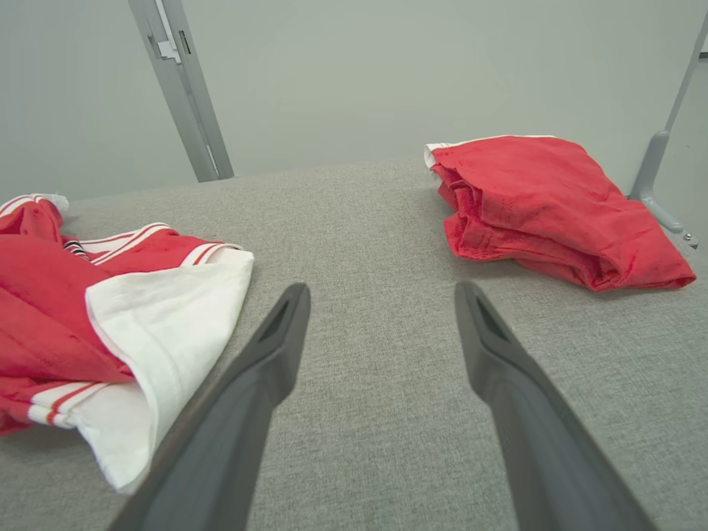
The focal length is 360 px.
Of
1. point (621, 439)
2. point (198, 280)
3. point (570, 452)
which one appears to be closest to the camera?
point (570, 452)

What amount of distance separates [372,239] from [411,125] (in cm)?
49.6

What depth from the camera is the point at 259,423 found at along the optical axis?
0.076 m

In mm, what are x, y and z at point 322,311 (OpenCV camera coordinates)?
(-20, 30, 235)

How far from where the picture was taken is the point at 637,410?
0.580 feet

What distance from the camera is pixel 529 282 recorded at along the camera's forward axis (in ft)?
0.806

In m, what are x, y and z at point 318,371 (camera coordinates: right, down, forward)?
(-0.019, 0.059, 0.203)

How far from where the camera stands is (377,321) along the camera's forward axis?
0.744ft

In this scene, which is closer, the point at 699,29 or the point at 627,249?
the point at 627,249

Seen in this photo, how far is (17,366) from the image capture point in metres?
0.179

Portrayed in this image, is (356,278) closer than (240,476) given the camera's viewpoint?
No

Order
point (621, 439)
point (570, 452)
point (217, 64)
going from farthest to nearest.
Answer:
1. point (217, 64)
2. point (621, 439)
3. point (570, 452)

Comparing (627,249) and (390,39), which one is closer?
(627,249)

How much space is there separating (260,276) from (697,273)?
1.047 feet

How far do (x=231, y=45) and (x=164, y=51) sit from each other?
0.346ft

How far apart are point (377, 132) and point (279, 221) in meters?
0.455

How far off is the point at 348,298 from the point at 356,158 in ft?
1.772

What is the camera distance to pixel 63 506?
16.1 cm

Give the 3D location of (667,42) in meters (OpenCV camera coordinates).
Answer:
(0.643, -0.458, 0.686)

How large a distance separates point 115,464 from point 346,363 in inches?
4.58

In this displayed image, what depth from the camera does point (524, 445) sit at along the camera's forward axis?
66 millimetres

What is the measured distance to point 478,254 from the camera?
0.774 feet

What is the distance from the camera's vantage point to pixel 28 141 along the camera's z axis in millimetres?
613
